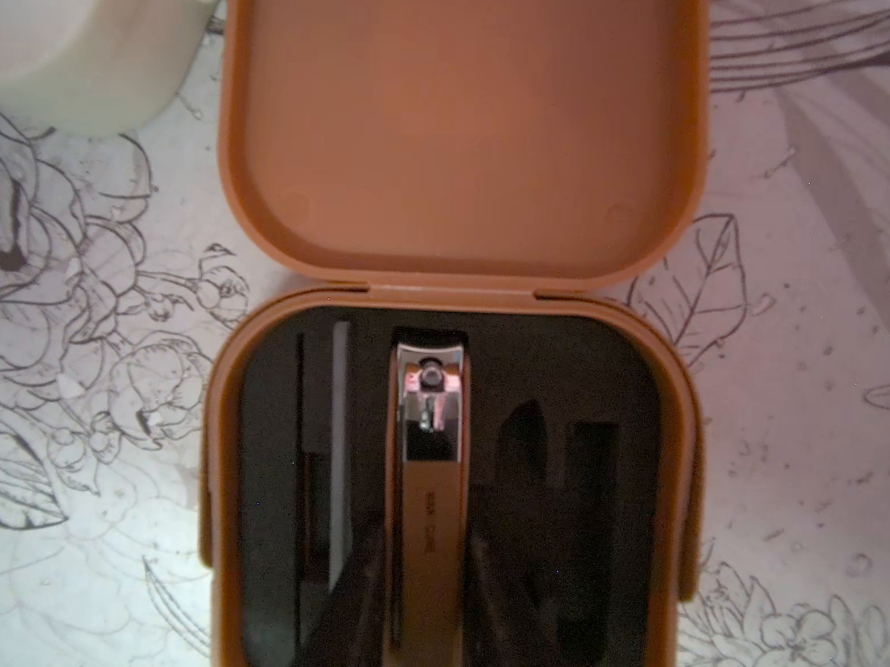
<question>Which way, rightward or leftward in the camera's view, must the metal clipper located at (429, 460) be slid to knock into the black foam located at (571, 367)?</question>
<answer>Rightward.</answer>
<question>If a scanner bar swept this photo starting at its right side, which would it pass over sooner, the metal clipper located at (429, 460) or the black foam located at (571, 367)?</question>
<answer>The black foam.</answer>
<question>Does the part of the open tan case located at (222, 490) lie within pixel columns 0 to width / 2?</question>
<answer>Yes.</answer>
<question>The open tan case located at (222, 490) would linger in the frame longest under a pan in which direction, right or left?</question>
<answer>Left.</answer>
